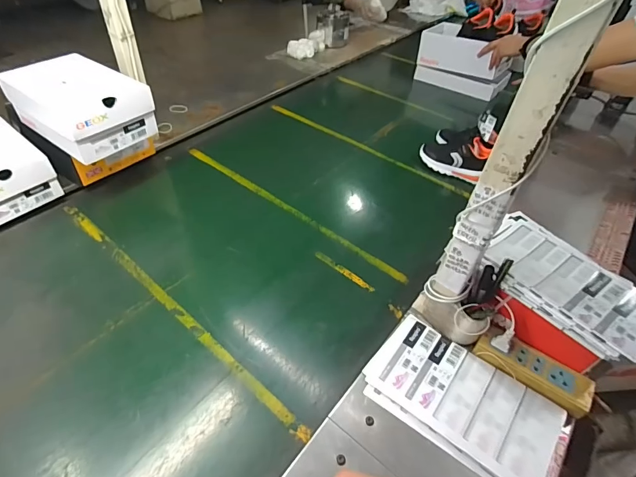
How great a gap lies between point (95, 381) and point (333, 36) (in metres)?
1.514

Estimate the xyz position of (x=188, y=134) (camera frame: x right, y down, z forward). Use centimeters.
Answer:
(-37.2, -29.7, 103.9)

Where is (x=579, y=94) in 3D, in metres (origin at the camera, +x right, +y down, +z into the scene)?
(0.808, -0.449, 1.211)

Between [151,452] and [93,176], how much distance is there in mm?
634

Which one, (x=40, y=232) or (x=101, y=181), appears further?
(x=101, y=181)

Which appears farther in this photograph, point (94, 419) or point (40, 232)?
point (40, 232)

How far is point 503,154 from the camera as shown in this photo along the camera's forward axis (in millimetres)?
429

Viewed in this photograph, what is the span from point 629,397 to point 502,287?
3.711ft

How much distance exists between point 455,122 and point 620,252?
0.802 meters

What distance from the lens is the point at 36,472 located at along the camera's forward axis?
1.526 feet

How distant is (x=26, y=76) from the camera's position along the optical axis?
75.0 centimetres

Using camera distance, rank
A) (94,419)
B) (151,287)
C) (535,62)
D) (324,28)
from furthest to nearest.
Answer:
(324,28)
(151,287)
(94,419)
(535,62)

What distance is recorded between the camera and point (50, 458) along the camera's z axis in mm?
475

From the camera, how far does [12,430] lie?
1.618ft

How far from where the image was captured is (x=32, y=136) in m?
0.769

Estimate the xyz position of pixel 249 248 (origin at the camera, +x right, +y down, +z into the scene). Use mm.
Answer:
(-150, 21, 803)

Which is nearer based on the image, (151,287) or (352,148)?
(151,287)

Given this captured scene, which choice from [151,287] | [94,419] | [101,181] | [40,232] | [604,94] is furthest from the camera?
[604,94]

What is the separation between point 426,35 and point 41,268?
1414 mm

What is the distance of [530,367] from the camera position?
567mm

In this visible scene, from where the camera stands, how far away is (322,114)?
1355mm

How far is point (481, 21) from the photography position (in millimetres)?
1330

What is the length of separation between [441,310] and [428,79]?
1.122m
